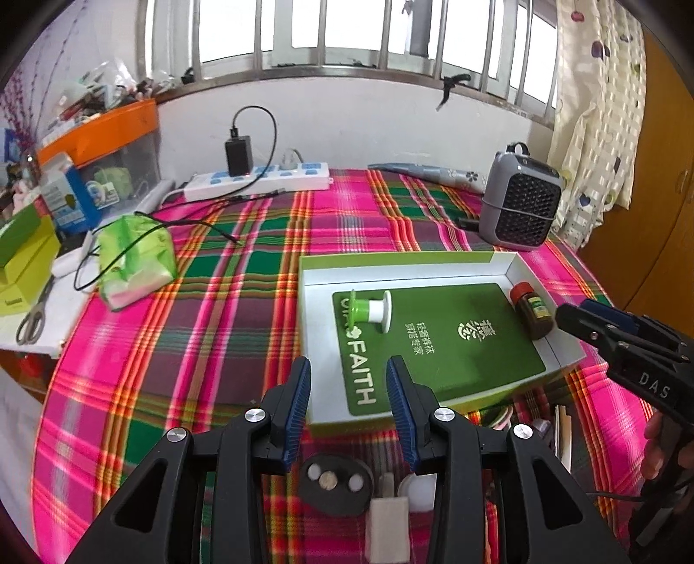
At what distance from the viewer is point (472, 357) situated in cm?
20.1

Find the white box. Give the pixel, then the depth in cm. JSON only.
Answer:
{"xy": [512, 265], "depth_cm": 26.3}

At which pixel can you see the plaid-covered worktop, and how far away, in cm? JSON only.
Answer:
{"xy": [243, 313], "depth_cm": 22.5}

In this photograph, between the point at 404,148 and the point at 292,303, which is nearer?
the point at 292,303

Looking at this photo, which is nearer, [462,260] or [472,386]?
[472,386]

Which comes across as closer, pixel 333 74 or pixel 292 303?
pixel 292 303

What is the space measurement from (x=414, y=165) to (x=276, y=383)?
0.454 metres

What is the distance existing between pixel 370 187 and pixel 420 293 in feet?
0.843

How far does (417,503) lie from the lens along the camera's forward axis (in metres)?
0.114

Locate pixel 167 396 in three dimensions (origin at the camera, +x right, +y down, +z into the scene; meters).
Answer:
(-0.138, 0.078, 0.162)

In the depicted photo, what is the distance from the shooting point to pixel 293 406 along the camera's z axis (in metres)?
0.084

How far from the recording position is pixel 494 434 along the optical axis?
6.8 cm

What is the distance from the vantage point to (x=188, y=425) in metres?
0.150

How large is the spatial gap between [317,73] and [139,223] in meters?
0.464

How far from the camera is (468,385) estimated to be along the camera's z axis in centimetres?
18.3

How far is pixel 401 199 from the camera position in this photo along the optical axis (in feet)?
1.309

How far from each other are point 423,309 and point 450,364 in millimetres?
58

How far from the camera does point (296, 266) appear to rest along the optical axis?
27.0cm

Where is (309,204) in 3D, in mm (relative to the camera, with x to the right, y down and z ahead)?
(-52, -131, 370)

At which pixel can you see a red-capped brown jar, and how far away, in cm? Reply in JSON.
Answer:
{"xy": [532, 310], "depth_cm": 20.3}

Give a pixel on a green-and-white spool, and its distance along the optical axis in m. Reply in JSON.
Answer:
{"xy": [369, 306], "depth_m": 0.189}
